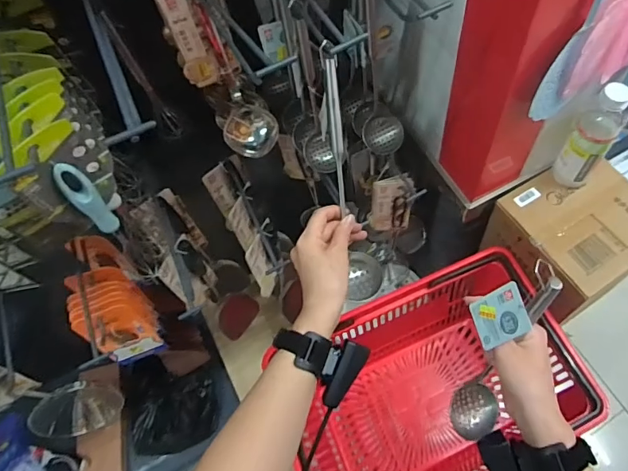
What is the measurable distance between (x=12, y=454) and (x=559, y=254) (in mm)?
1417

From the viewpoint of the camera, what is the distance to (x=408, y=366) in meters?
0.963

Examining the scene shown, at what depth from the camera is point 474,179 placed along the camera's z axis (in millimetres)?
690

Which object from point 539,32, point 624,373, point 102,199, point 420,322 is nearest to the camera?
point 539,32

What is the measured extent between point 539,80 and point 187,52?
17.11 inches

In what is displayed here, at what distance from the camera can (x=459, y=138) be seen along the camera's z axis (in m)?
0.669

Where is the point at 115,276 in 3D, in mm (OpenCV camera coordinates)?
(-303, 62, 786)

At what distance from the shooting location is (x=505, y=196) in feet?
2.419

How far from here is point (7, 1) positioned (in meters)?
0.551

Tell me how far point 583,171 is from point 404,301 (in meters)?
0.376

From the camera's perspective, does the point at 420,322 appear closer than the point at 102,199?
No

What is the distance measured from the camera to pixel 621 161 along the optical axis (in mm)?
901

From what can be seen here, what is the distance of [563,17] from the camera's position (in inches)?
16.78

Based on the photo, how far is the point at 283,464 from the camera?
0.435m

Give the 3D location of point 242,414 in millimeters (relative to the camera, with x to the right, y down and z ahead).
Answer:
(-59, 161, 440)

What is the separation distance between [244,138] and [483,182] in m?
0.403

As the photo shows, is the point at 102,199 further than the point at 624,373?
No

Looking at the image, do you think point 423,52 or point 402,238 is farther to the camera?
point 402,238

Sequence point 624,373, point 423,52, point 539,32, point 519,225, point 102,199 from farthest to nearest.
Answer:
1. point 624,373
2. point 519,225
3. point 423,52
4. point 102,199
5. point 539,32

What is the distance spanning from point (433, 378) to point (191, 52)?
0.769 m

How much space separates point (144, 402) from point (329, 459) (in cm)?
64.6

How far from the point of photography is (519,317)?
0.404 metres

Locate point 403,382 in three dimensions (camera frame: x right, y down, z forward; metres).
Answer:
(0.199, 0.311, 0.958)
